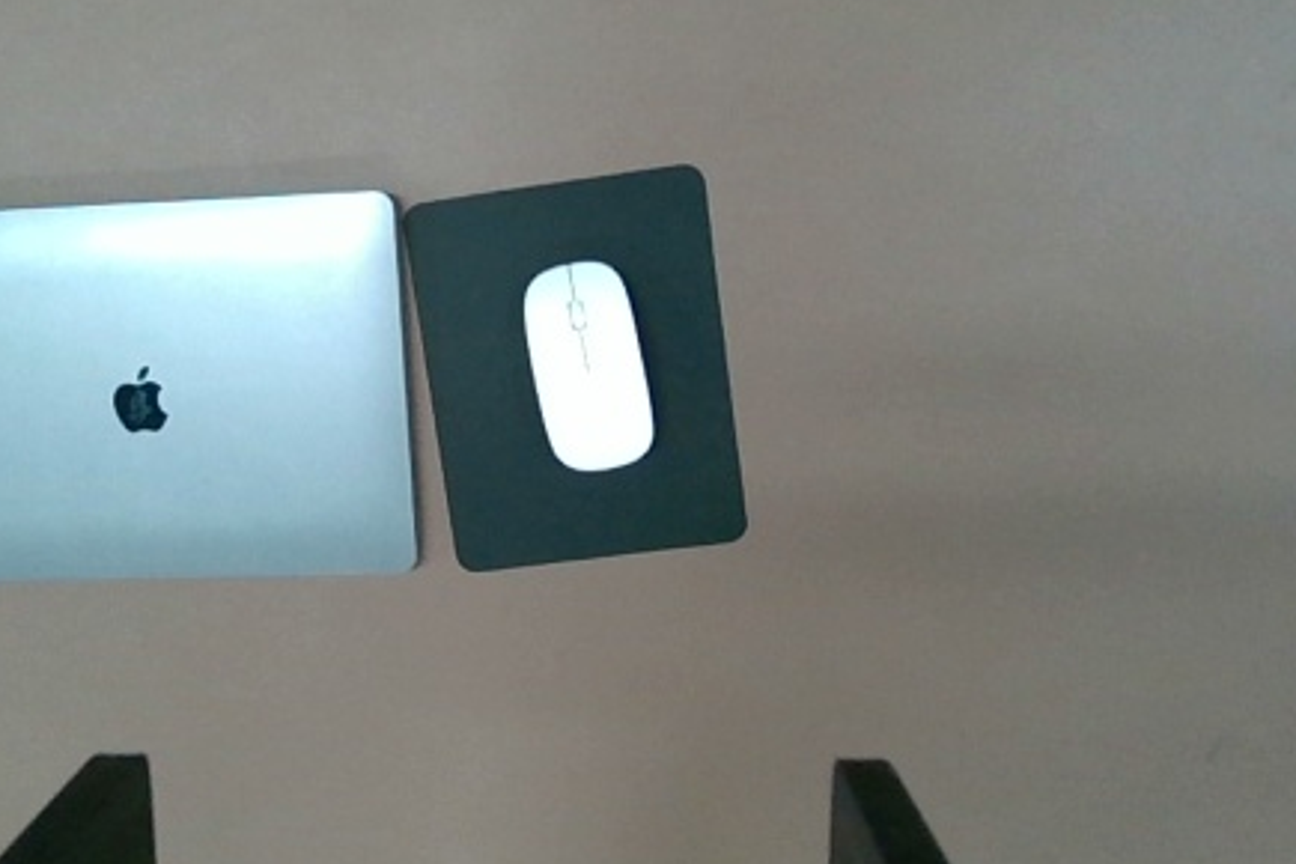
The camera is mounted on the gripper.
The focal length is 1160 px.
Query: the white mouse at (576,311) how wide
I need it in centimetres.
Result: about 5.7 centimetres
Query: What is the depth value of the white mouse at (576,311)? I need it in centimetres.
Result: about 61.5 centimetres
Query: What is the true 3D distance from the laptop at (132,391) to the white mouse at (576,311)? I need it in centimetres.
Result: about 25.3 centimetres
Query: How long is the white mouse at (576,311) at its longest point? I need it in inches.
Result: about 4.4 inches
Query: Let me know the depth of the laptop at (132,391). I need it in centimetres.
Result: about 64.4 centimetres
